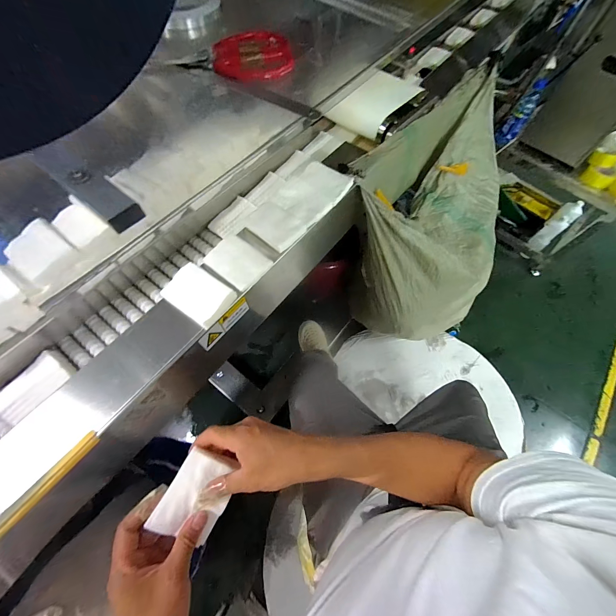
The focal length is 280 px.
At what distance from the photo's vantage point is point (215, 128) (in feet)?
2.116

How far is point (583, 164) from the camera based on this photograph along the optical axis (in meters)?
1.203

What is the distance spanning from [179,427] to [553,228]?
214.5 centimetres

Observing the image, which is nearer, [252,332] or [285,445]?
[285,445]

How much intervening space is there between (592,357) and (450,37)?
1.527 metres

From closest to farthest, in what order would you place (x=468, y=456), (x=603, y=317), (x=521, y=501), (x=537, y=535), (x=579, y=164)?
(x=537, y=535), (x=521, y=501), (x=468, y=456), (x=579, y=164), (x=603, y=317)

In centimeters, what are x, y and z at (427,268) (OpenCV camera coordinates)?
(35.2, -11.6, 83.2)

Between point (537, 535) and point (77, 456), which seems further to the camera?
point (77, 456)

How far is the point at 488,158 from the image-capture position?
0.990 meters

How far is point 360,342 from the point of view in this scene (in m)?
1.378

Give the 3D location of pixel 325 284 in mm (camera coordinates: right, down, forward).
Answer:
(82, -109, 1333)

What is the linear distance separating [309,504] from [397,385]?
2.865 ft

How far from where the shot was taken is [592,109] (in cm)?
107.8

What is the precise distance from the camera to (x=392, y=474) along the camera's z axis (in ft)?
1.186

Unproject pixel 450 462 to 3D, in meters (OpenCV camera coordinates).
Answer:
(0.192, 0.208, 0.382)

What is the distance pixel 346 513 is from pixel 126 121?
95.1cm

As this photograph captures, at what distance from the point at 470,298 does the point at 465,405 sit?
522mm

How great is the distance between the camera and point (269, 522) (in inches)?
42.35

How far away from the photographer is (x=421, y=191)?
0.991 m

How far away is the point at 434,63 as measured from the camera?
89.8 cm

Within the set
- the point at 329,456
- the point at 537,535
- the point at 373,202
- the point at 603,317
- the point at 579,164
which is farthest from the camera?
the point at 603,317

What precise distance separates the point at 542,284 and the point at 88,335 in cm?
195.8

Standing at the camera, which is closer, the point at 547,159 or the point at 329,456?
the point at 329,456
